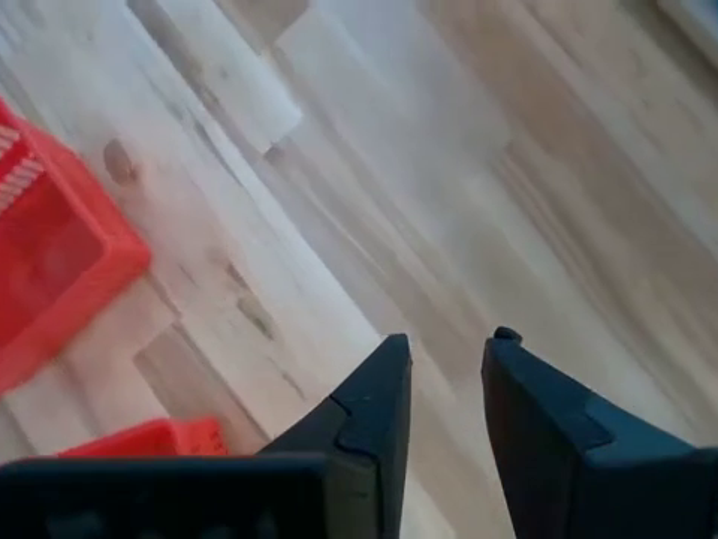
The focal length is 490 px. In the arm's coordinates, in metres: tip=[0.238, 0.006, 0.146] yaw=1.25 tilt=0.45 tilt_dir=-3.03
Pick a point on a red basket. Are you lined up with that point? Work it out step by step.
Red basket: pixel (29, 247)
Spot straight below the gripper: (479, 319)
Offset right in the picture ≈ -0.284 m
Offset up in the picture ≈ 0.042 m
Picture right, in the arm's axes = (cos(yaw), sin(yaw)) = (cos(1.25), sin(1.25)) = (0.315, 0.949)
Picture up, in the arm's axes = (-sin(yaw), cos(yaw)) = (-0.949, 0.315)
Move = offset right × picture right + offset up × picture up = -0.284 × (0.315, 0.949) + 0.042 × (-0.949, 0.315) = (-0.129, -0.256) m
Target = tip + move = (0.238, 0.006) + (-0.129, -0.256) = (0.109, -0.250) m
Length of the move = √((-0.129)² + (-0.256)²) = 0.287 m
Lined up (within 0.02 m)? 0.287 ≥ 0.02, so no
